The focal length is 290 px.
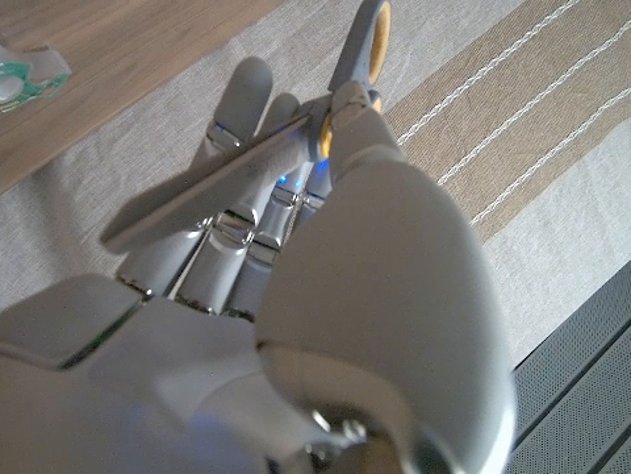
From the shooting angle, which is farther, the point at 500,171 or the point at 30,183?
the point at 500,171

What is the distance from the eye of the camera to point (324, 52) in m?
0.510

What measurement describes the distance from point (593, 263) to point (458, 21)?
59.8 centimetres

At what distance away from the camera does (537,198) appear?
0.687 meters

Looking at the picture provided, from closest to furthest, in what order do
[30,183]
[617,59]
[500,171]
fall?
[30,183], [500,171], [617,59]

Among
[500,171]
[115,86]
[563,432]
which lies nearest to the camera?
[115,86]

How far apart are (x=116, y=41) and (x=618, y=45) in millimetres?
975

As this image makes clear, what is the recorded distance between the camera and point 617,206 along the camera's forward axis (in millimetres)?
767

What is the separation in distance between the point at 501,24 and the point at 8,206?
0.897 m

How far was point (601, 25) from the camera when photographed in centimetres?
70.5

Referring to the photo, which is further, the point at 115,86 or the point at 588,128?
the point at 588,128

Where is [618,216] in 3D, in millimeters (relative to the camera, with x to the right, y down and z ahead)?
(700, -42, 772)

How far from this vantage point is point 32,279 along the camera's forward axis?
387 mm

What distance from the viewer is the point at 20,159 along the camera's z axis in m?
0.327

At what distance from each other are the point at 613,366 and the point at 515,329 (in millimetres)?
906

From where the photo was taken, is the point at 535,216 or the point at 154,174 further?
the point at 535,216

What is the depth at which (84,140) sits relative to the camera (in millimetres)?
395

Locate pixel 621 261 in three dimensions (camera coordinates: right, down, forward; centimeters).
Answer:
(72.3, 5.6, 78.7)

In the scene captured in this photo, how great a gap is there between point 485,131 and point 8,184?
80.7 centimetres

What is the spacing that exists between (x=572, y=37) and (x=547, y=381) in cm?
111.3

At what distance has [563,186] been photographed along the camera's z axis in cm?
70.9

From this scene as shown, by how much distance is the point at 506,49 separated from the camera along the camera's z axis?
632mm

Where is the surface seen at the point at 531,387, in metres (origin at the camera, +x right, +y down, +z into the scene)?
(0.824, 0.540, 1.216)
